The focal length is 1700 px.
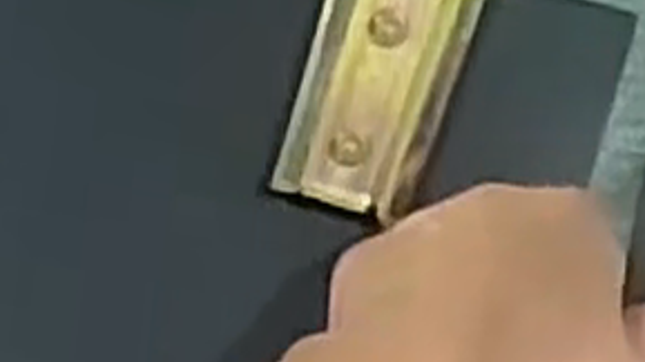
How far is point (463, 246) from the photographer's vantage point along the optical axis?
0.458 m

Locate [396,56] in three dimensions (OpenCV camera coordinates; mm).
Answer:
(22, -37, 514)

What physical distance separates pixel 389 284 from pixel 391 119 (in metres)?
0.081

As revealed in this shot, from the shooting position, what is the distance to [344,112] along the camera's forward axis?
1.686 ft

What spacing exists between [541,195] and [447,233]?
0.033 metres

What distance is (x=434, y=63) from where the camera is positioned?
51.3cm

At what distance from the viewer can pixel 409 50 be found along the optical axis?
51.5cm

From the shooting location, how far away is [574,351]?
43.6 centimetres

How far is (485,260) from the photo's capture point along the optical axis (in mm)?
446

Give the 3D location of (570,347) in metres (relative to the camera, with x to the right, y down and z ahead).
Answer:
(0.063, 0.043, 0.436)

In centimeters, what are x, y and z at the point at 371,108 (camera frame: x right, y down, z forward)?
(1.5, -2.2, 51.6)

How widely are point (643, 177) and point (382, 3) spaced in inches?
3.77

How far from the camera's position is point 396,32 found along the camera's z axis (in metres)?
0.513

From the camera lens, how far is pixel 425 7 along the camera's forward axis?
0.513 m

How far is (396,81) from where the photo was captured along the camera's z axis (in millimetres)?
516
